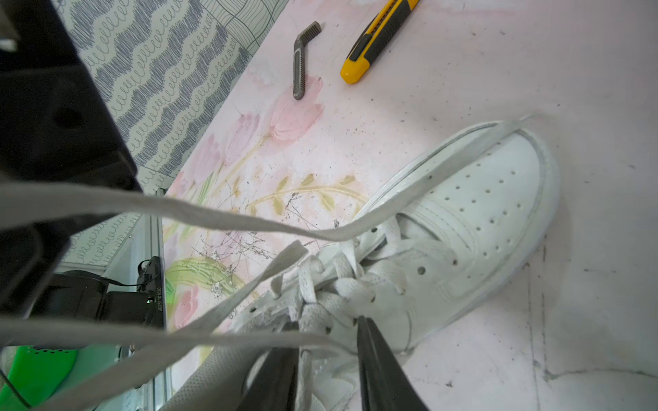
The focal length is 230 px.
How far away from the viewer does the point at (563, 367) sit? Answer: 0.122m
distance from the point at (148, 121) to the point at (195, 53)? Answer: 0.173m
Tell me the distance from the viewpoint to the yellow utility knife. Answer: 0.259m
